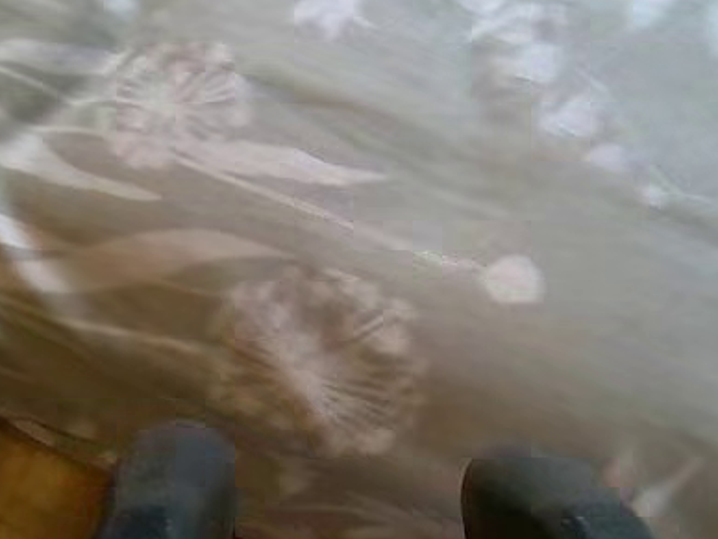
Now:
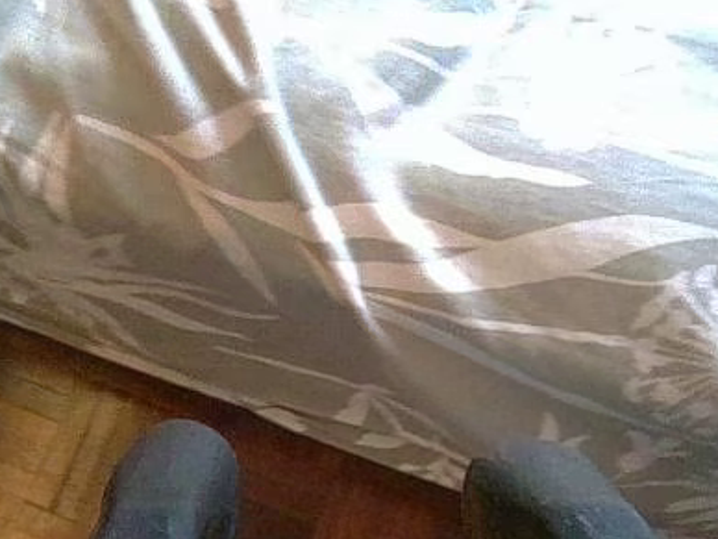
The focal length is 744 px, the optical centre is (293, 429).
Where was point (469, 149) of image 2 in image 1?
[60, 161]
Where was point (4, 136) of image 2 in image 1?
out of view
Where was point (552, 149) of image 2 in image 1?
[135, 167]
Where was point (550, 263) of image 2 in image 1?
[128, 270]
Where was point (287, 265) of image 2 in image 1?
out of view
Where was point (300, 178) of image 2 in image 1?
out of view
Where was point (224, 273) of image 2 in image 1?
out of view
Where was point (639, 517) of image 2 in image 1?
on the gripper
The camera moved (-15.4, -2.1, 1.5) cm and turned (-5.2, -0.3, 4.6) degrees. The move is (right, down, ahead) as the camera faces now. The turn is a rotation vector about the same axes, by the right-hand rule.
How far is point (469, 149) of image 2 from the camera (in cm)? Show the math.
Same point in image 1: (60, 161)
Lens distortion: small
With the camera's turn undone = (60, 161) rotated by (5.2, 0.3, -4.6) degrees = (32, 103)
Parallax in x = 32 - 469 = -437 px
Pixels from centre = 32 - 293 = -261 px
Depth = (focal length * move right - pixels from centre * move ahead) / parallax = (744 * (-15.4) - (-261) * 1.5) / (-437) = (-11457.6 - (-391.5)) / (-437) = -11066.1 / (-437) = 25.3 cm
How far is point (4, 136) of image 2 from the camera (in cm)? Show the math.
Same point in image 1: out of view, so can't triangulate
Depth by eye ≈ 26.8 cm
